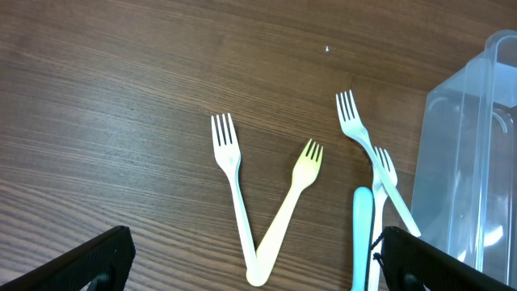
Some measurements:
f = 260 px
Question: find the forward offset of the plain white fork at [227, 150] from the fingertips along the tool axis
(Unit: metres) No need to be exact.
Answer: I'd say 0.17 m.

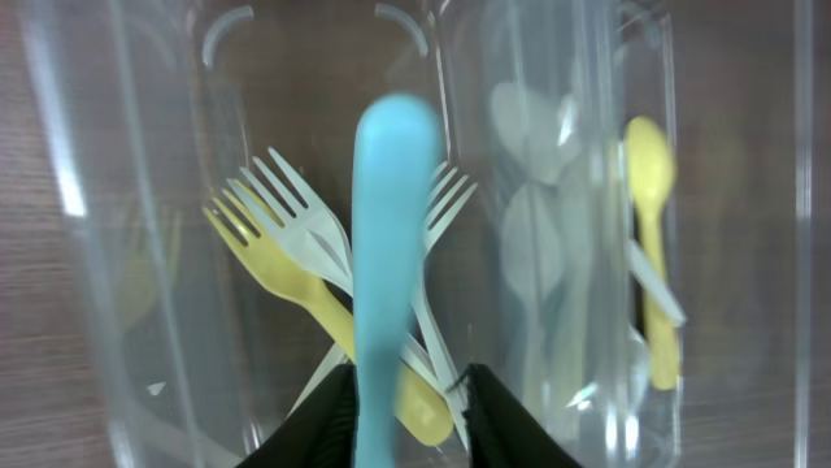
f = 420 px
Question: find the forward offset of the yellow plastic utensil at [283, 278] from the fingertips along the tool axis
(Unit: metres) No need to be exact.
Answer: I'd say 0.09 m.

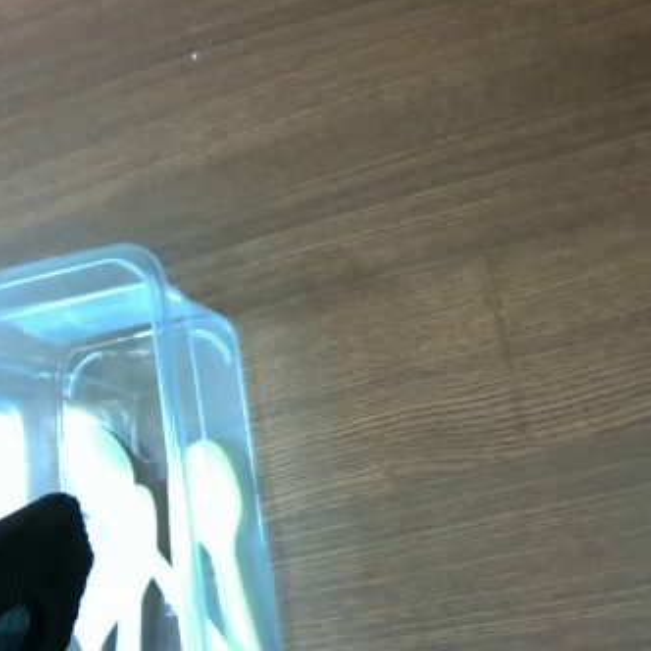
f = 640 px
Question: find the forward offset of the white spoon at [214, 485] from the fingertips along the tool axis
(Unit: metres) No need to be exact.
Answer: I'd say 0.19 m.

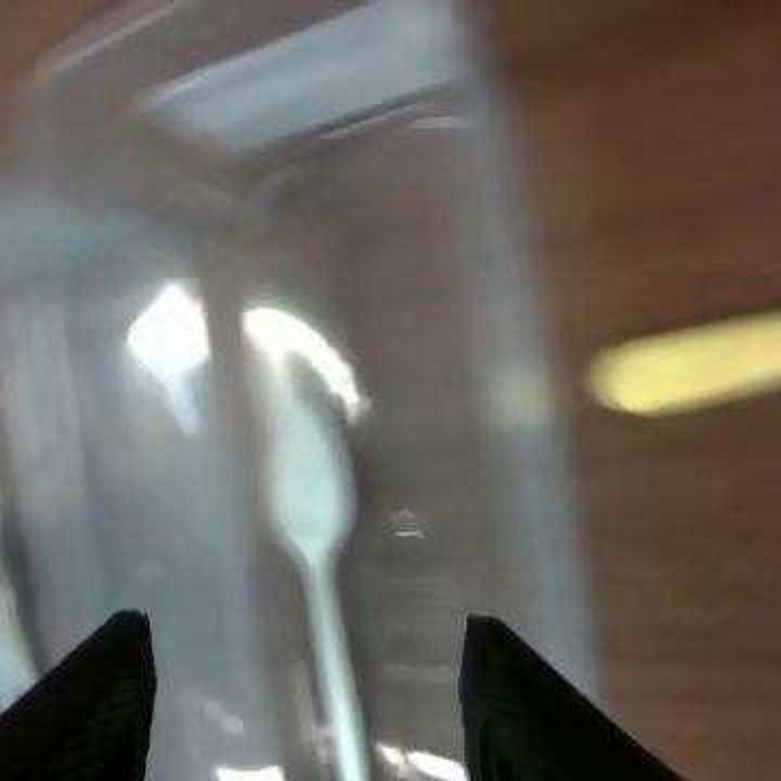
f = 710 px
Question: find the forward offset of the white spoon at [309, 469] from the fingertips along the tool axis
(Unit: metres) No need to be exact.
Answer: I'd say 0.17 m.

